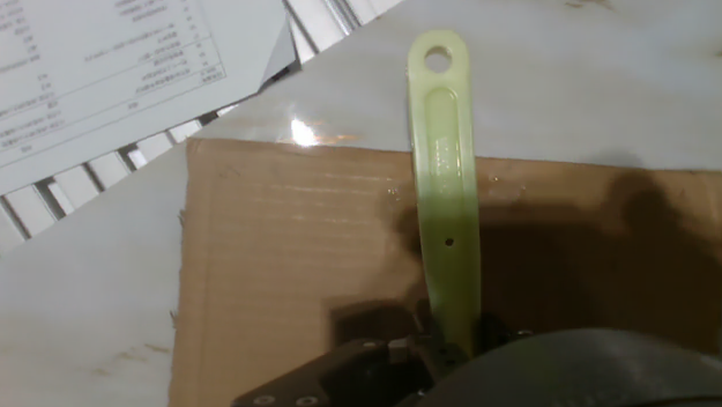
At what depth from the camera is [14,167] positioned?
279 mm

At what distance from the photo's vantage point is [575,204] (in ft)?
0.915

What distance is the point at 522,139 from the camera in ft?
0.928

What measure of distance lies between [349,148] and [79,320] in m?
0.169

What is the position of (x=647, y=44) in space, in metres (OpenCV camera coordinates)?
(0.156, -0.086, 0.284)

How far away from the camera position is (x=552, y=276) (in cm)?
27.8

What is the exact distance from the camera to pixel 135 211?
279 millimetres

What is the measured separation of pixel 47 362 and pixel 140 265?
7.1 centimetres

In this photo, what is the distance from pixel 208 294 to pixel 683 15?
29.7 cm

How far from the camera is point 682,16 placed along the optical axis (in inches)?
11.17

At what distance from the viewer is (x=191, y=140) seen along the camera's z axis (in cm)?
27.7

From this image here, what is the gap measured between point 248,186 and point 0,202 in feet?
0.435

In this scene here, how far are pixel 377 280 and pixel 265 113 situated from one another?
10.7 centimetres

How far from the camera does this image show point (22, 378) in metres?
0.279

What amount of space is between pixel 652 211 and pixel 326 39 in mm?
198

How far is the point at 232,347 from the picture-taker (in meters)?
0.276

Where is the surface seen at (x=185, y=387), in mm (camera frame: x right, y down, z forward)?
(-92, 97, 276)

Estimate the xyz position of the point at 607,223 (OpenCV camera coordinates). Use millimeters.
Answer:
(132, 11, 279)
